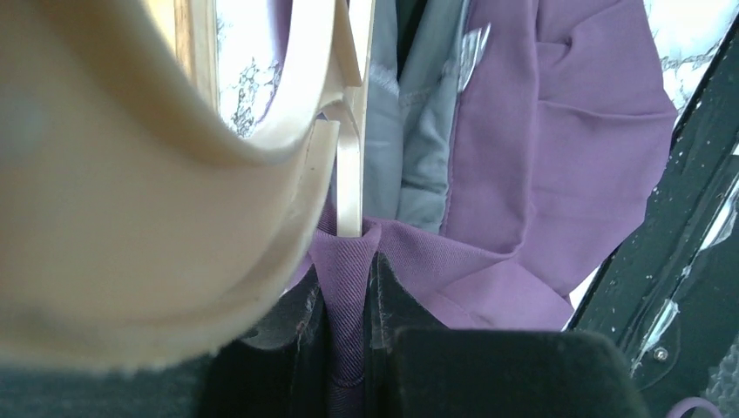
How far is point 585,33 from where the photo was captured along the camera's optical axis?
1.131 ft

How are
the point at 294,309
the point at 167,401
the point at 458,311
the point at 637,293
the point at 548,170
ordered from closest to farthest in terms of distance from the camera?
the point at 167,401 → the point at 294,309 → the point at 458,311 → the point at 548,170 → the point at 637,293

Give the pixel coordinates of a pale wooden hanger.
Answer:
(156, 174)

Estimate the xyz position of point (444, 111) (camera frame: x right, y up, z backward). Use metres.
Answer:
(0.061, 0.087, -0.323)

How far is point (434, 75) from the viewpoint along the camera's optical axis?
326 mm

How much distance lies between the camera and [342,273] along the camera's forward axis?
10.4 cm

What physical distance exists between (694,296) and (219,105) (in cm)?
51.4

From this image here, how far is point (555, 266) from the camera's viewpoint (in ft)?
1.040

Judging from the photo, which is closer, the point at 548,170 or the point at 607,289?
the point at 548,170

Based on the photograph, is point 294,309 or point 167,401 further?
point 294,309

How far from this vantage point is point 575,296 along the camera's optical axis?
366 mm

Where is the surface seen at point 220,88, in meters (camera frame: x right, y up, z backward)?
(-0.170, 0.139, -0.418)

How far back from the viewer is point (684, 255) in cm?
35.0

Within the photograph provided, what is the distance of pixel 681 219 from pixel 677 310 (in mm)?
85

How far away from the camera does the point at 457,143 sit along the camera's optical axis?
322mm

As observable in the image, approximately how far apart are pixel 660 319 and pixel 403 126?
301mm

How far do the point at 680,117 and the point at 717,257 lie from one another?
0.134 meters

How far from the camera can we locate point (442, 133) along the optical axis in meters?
0.318
